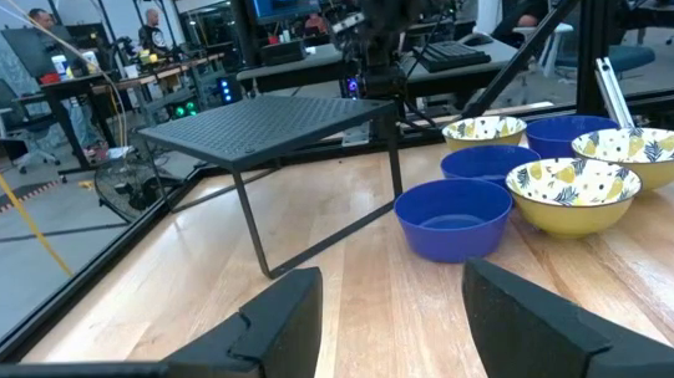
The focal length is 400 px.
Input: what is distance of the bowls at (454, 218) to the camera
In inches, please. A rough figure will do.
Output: 18
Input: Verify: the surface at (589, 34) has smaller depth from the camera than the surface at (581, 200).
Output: Nope.
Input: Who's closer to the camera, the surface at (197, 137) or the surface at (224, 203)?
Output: surface at (197, 137)
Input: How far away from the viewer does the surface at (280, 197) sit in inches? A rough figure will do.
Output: 25
